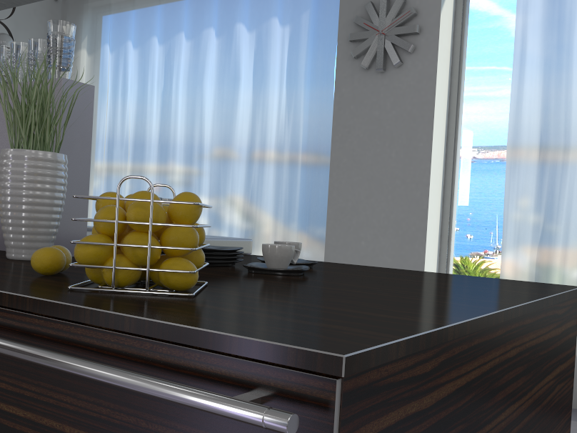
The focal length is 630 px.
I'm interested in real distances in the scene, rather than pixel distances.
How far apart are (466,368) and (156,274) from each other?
490mm

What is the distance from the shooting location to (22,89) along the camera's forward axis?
1.40 meters

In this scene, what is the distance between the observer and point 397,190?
164 inches

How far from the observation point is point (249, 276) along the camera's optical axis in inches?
53.5

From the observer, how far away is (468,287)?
1.40 metres

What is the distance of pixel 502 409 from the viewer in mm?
1059

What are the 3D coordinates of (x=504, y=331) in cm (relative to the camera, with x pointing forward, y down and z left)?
(104, 19, -36)

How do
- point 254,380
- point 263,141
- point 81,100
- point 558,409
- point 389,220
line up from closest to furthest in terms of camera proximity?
point 254,380, point 558,409, point 81,100, point 389,220, point 263,141

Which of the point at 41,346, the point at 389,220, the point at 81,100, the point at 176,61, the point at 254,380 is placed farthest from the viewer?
the point at 176,61

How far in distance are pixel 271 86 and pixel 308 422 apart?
449 cm

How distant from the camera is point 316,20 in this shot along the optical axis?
4.65 meters

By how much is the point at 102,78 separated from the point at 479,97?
3566mm

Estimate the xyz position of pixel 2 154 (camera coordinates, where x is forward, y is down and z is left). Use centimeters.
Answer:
(141, -14, 63)

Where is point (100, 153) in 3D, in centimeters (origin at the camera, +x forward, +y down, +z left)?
(599, -59, 177)

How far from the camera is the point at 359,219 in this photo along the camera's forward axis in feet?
14.2

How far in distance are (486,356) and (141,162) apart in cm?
501

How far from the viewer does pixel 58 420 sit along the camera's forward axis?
803mm

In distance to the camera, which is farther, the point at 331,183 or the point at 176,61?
the point at 176,61

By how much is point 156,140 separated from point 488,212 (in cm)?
289

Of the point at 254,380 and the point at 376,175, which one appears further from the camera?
the point at 376,175

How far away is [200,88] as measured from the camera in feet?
17.5

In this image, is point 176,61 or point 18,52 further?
point 176,61

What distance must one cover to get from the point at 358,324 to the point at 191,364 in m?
0.21
